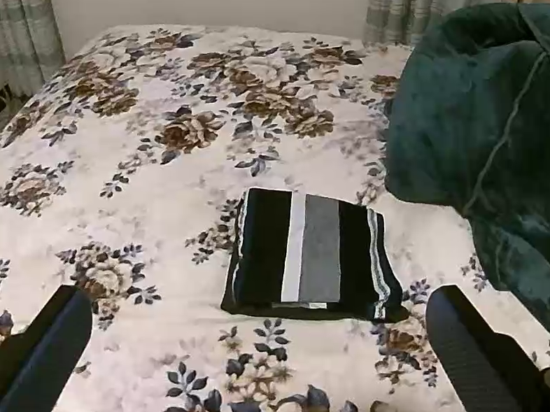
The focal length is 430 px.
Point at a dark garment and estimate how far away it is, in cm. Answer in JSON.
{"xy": [309, 256], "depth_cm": 70.5}
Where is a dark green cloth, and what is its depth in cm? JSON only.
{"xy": [539, 120], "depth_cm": 78.1}
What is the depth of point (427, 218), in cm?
85.8
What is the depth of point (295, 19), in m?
1.62
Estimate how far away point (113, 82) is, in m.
1.25
